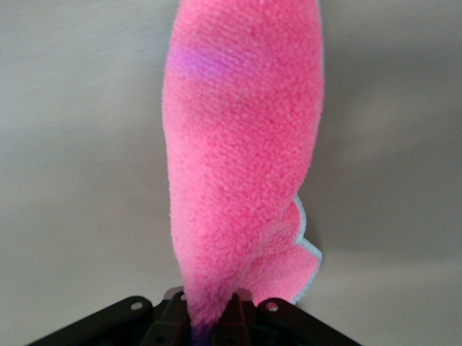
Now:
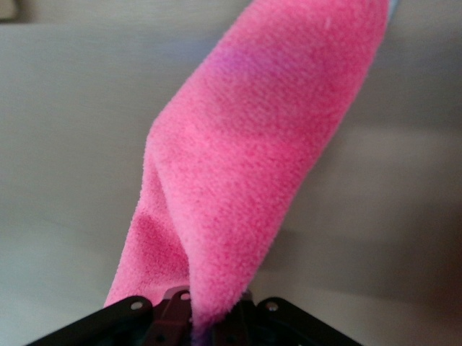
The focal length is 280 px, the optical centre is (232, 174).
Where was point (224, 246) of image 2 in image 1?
moved
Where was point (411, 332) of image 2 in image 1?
out of view
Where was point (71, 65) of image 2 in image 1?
out of view
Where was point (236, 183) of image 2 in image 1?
moved
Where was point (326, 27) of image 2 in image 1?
moved
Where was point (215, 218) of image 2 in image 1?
moved
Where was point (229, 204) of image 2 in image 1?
moved
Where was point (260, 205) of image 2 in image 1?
moved
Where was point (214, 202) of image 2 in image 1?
moved
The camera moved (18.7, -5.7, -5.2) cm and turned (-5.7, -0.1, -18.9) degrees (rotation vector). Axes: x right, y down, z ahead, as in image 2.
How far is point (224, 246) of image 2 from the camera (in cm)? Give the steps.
Same point in image 1: it moved, so can't triangulate
Depth by eye ≈ 11.2 cm
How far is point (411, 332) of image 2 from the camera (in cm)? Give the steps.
Same point in image 1: out of view, so can't triangulate
Depth by eye ≈ 16.0 cm
